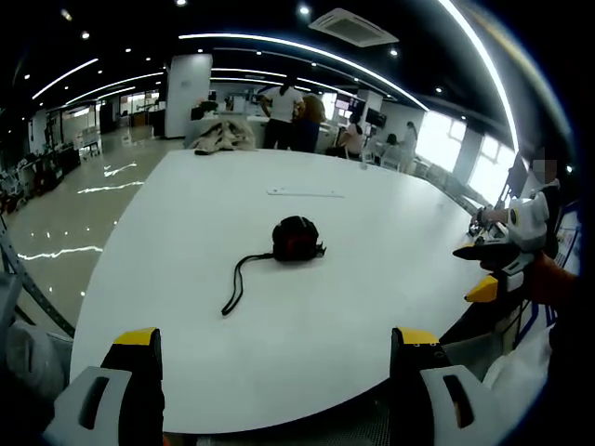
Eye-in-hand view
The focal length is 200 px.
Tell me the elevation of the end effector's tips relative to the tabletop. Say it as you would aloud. seventeen centimetres
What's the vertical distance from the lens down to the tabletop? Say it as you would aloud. twenty-eight centimetres
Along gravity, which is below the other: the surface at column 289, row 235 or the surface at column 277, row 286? the surface at column 277, row 286
